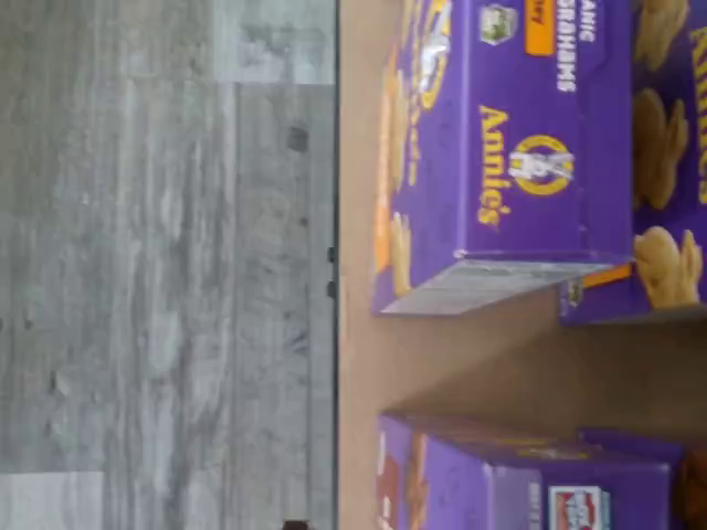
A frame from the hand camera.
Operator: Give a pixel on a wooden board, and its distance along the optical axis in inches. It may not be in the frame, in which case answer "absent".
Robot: [360, 331], 14.3 inches
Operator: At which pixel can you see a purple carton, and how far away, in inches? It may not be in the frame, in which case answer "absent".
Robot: [518, 485], 6.3 inches
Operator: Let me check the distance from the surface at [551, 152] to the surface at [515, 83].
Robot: about 0.8 inches
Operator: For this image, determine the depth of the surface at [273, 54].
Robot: about 17.6 inches
